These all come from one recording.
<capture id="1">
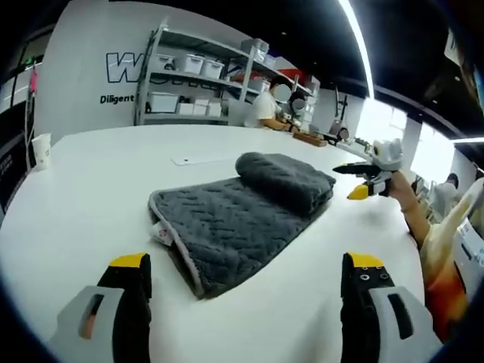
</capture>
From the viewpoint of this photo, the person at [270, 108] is 152.6 cm away.
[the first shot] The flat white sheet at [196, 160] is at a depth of 42.1 cm.
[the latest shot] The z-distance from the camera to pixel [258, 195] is 28.1 cm.
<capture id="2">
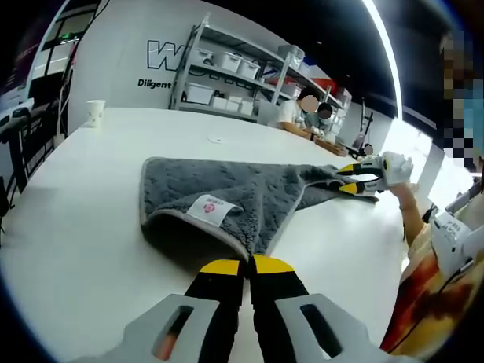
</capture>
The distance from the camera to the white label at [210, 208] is 14.1 cm.
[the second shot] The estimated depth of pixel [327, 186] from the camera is 38.8 cm.
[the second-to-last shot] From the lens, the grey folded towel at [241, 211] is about 23.0 cm away.
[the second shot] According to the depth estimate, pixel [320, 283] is 14.6 cm from the camera.
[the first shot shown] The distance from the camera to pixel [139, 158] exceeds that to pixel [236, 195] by 9.4 cm.
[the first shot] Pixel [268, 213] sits 23.7 cm from the camera.
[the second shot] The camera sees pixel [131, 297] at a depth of 8.3 cm.
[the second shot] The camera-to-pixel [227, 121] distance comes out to 96.4 cm.
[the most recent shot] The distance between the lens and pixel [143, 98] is 195.6 cm.
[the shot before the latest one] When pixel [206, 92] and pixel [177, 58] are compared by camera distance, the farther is pixel [206, 92].
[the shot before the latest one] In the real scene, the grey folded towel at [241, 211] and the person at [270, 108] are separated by 152.9 cm, point to point.
